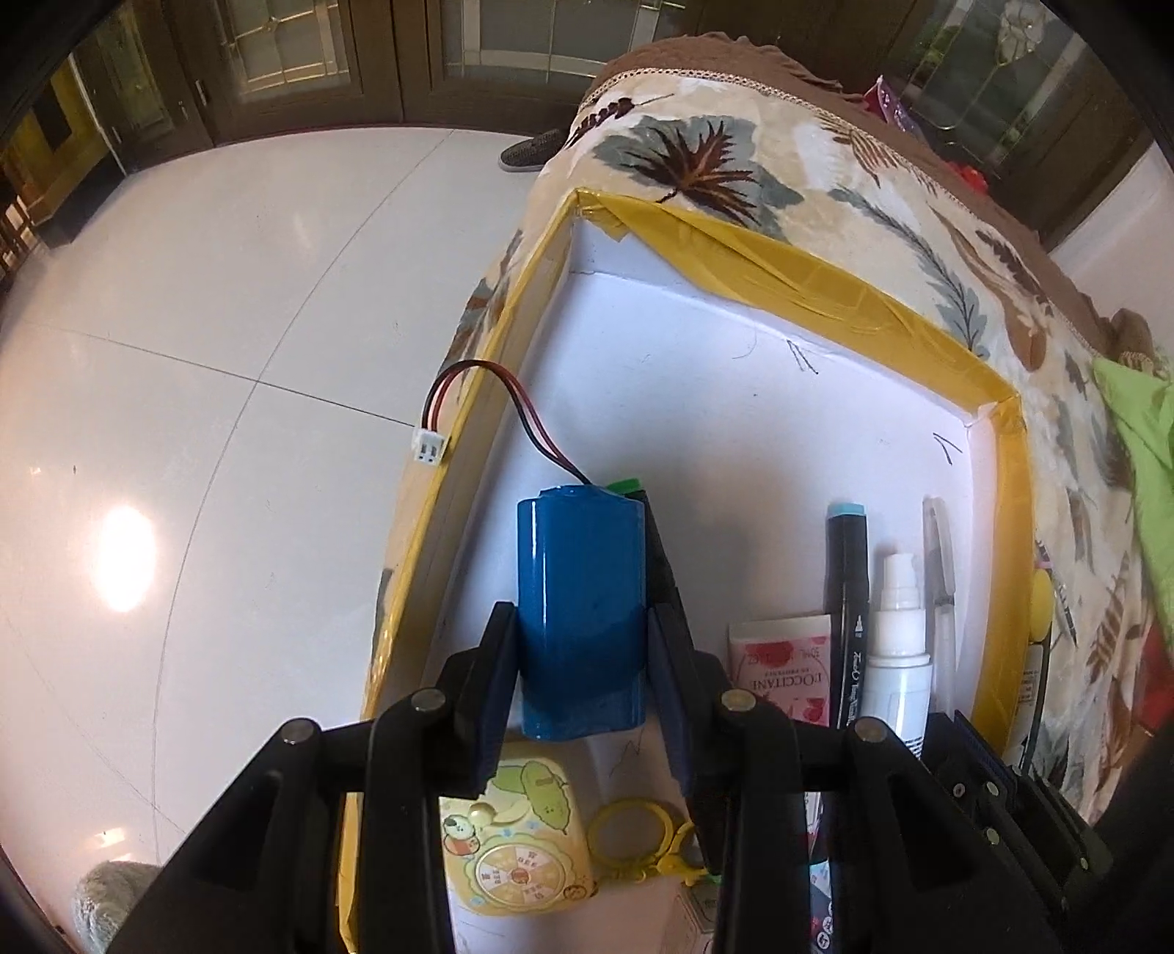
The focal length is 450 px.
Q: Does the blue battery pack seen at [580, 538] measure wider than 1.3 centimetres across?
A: yep
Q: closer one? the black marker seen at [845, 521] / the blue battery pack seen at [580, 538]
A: blue battery pack
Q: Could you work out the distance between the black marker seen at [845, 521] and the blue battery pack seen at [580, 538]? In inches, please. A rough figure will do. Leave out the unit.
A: 4
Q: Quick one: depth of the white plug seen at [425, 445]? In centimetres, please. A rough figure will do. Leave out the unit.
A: 11
